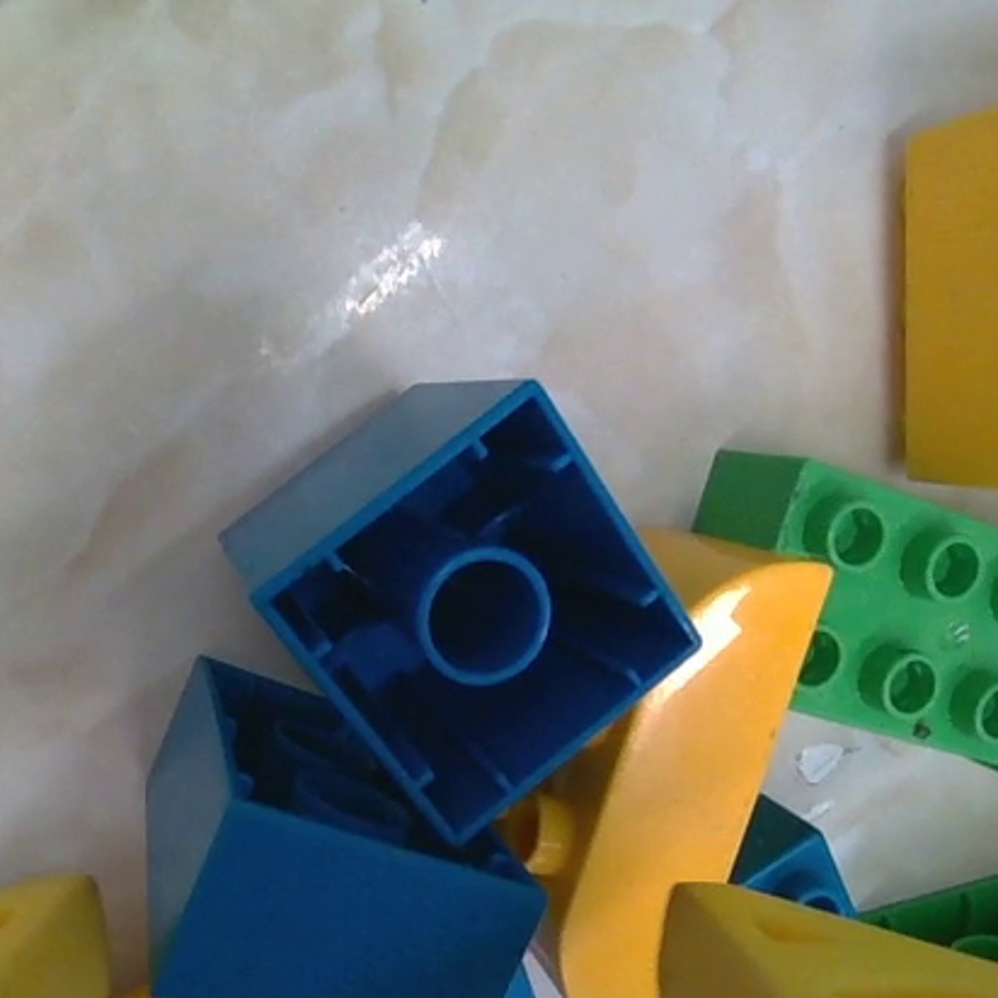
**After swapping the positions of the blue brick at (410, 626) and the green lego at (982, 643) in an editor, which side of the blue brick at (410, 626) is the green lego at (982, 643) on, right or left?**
left

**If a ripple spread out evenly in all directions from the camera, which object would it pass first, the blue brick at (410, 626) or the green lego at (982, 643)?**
the blue brick

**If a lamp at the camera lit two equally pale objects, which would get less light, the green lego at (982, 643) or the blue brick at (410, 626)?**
the green lego

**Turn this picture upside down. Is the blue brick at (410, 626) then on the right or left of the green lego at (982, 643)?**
right

